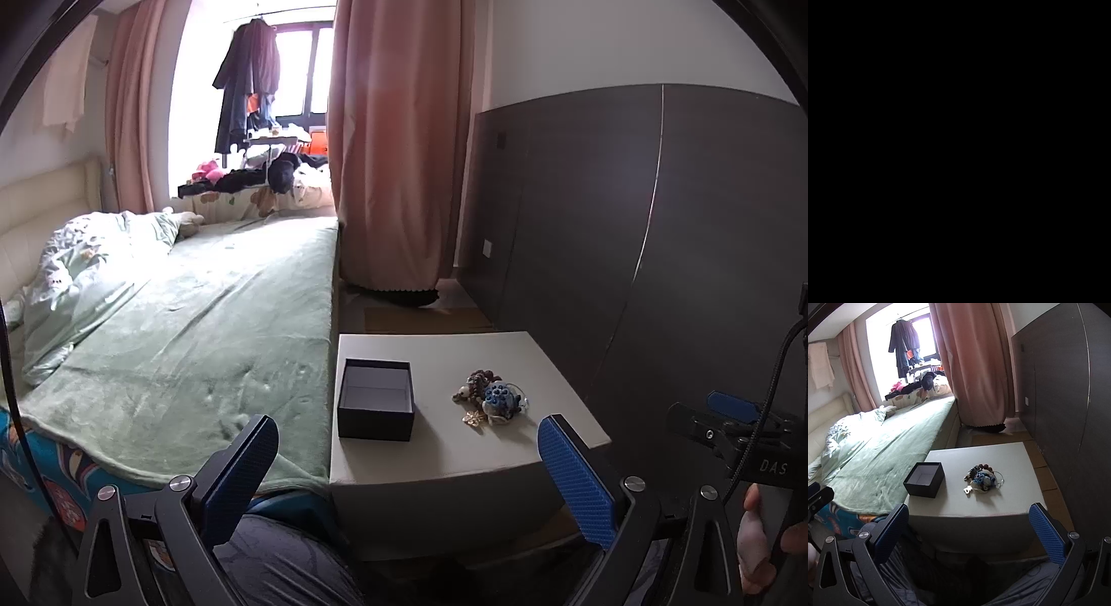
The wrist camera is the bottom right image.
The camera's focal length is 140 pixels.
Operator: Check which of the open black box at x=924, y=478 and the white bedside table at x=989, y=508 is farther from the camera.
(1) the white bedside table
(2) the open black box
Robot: 2
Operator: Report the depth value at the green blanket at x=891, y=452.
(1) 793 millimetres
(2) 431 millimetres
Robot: 1
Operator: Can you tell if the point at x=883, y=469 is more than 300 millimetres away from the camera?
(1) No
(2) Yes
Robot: 2
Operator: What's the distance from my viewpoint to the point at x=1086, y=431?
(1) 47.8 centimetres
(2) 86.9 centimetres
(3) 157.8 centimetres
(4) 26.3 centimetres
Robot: 1
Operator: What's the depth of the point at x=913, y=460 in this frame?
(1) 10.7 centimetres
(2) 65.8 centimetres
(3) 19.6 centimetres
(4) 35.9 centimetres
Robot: 2
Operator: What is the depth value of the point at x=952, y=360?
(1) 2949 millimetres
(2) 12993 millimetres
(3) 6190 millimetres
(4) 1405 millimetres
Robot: 4
